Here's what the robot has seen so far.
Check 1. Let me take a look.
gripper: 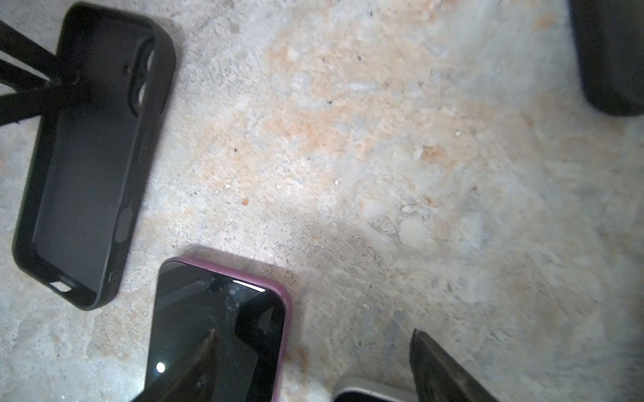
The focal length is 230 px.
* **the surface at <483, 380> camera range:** 3.6 inches
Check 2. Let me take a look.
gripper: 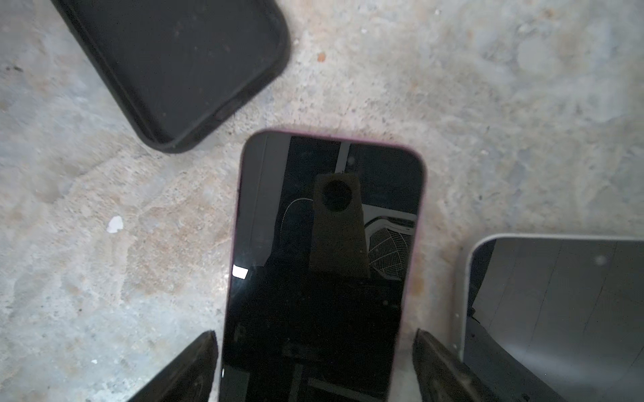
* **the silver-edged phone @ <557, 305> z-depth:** 3.2 inches
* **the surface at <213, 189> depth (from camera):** 4.0 inches
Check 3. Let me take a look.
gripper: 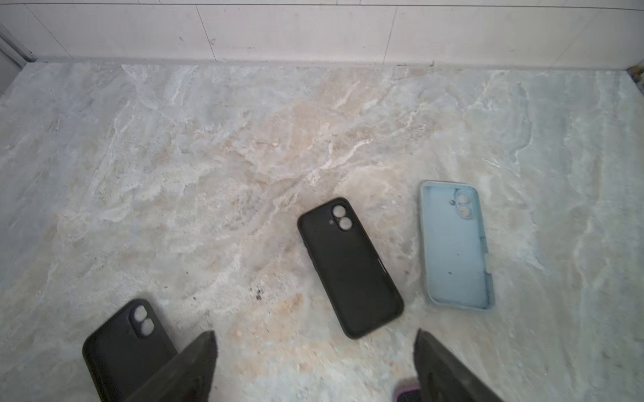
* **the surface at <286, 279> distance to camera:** 10.7 inches
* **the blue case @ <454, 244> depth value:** 10.9 inches
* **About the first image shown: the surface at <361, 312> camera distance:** 4.1 inches
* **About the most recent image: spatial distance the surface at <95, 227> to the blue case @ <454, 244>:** 18.5 inches
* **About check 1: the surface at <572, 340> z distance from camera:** 3.4 inches
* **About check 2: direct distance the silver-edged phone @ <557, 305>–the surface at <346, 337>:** 3.1 inches
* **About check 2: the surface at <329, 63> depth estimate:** 3.7 inches
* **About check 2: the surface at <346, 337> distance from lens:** 3.6 inches
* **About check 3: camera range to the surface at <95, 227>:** 12.0 inches
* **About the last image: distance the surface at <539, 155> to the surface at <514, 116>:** 2.9 inches
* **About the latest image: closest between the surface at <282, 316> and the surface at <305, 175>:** The surface at <282, 316>
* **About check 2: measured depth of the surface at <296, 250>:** 3.5 inches
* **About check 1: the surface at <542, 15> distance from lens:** 3.4 inches
